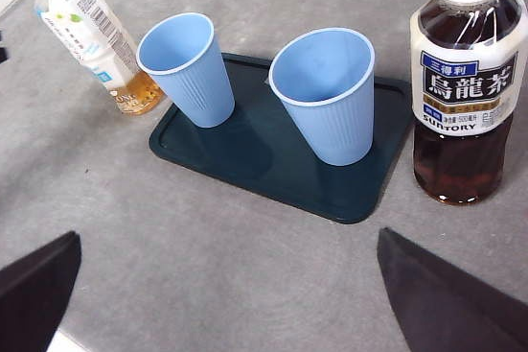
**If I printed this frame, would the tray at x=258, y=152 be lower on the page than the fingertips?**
No.

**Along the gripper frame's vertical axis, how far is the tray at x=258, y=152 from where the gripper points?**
The up/down move of the end effector in its own frame that lines it up with the tray at x=258, y=152 is 4.0 inches down.

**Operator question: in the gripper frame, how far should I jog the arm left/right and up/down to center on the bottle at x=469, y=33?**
The gripper should go 4.9 inches to the right and 1.7 inches up.

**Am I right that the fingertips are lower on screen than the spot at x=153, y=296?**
No.

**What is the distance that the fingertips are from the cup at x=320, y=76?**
Around 11.7 inches, I'd say.

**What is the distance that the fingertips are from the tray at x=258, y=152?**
Around 12.8 inches, I'd say.

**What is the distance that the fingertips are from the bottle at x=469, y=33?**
Around 7.2 inches, I'd say.

